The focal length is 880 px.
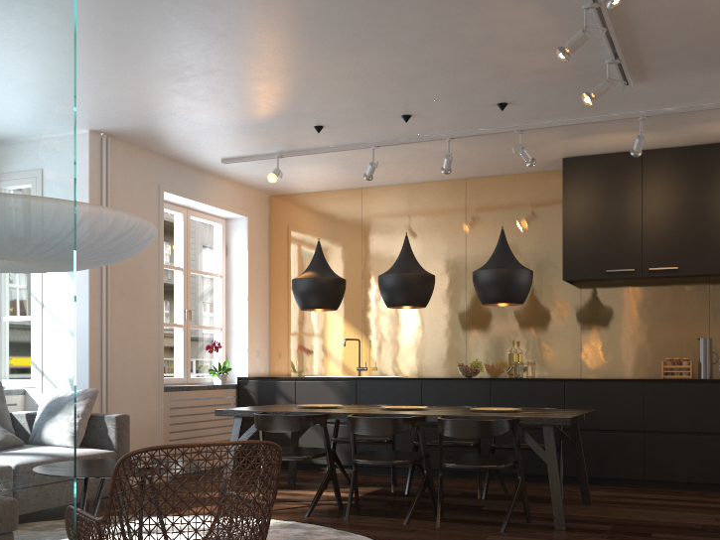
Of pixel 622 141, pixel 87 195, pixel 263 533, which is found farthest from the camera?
pixel 622 141

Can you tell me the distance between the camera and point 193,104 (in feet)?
20.3

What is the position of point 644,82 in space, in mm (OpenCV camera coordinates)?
(1800, -1175, 5786)

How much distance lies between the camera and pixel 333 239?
29.7 feet

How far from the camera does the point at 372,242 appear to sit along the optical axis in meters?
8.87

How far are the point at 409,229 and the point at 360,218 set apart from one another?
0.55 m

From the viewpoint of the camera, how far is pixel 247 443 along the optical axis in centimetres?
315

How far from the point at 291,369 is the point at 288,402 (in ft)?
2.76

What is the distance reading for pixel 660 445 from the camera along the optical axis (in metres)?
6.96

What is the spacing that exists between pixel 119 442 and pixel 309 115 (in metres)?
2.68

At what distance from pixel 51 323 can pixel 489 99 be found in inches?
170

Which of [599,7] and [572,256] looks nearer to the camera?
[599,7]

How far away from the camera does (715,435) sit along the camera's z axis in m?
6.84

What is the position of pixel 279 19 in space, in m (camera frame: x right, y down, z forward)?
(-0.42, -1.29, 4.71)

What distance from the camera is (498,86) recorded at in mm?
5842

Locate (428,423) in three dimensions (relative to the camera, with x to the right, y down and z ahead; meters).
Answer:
(0.61, 1.36, 7.72)

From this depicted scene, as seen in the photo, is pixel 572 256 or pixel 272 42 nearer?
pixel 272 42

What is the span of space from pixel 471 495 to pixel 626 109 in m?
3.01

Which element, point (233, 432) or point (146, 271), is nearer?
point (233, 432)

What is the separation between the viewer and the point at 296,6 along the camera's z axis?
456 centimetres

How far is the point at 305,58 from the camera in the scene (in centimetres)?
529

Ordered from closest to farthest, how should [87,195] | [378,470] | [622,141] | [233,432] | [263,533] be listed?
[263,533]
[233,432]
[87,195]
[622,141]
[378,470]

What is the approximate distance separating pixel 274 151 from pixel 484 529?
3728 millimetres
